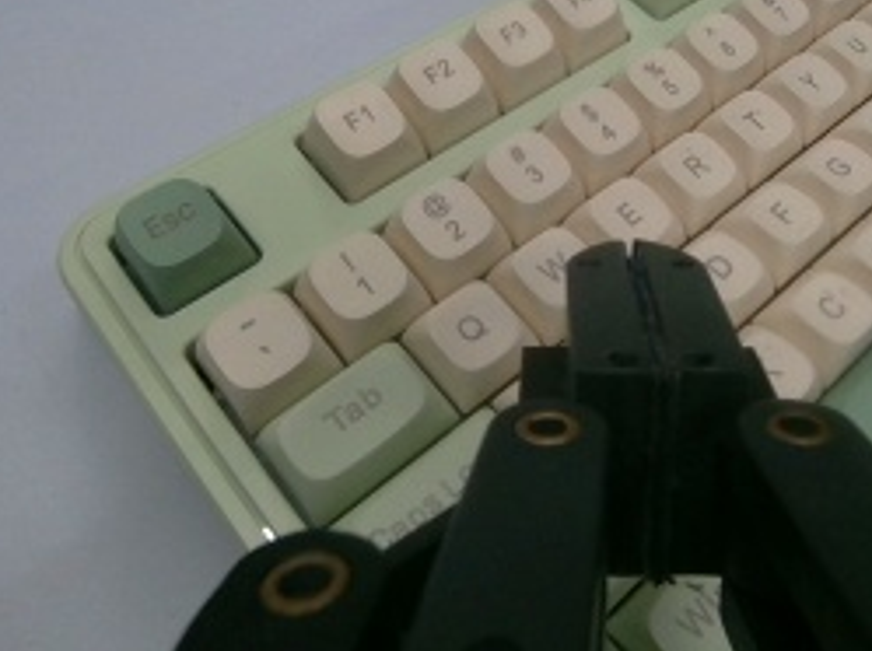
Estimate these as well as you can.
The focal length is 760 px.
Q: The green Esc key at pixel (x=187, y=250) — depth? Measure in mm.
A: 126 millimeters
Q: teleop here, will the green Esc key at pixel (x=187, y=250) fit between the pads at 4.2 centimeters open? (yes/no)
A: Yes
